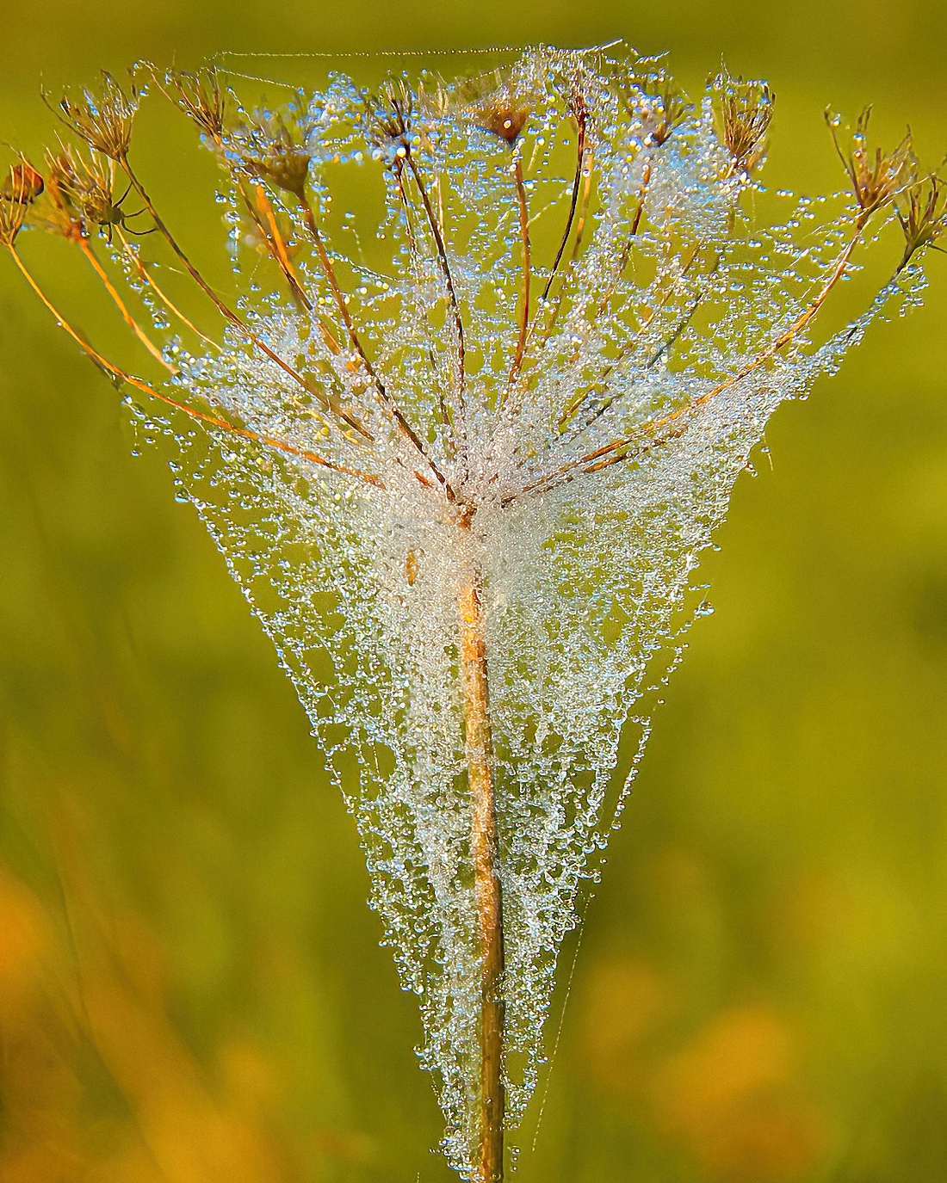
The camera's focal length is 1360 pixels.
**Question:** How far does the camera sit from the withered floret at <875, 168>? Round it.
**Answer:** Around 10 cm

